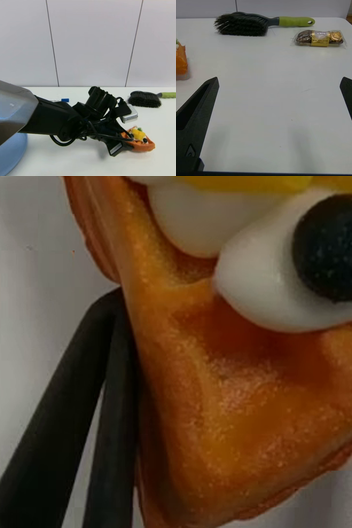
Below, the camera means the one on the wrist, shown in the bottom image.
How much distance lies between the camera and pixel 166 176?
107 millimetres

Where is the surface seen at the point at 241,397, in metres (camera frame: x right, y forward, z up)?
(0.010, 0.112, -0.007)

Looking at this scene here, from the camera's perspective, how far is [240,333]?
0.11 meters

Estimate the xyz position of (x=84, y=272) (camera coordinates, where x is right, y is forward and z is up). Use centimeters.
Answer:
(-1.9, 15.9, 1.7)

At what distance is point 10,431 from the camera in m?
0.15

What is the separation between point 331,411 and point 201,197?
0.04 metres

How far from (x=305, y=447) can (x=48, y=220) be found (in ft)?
0.27

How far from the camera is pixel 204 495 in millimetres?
111

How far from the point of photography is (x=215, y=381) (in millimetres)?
112

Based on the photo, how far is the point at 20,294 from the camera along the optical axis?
0.16m

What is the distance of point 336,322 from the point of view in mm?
105

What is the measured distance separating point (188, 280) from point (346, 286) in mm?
27

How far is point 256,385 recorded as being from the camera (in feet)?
0.37

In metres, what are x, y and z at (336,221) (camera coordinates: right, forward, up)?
(0.021, 0.094, 0.017)

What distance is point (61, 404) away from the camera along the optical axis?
0.11m
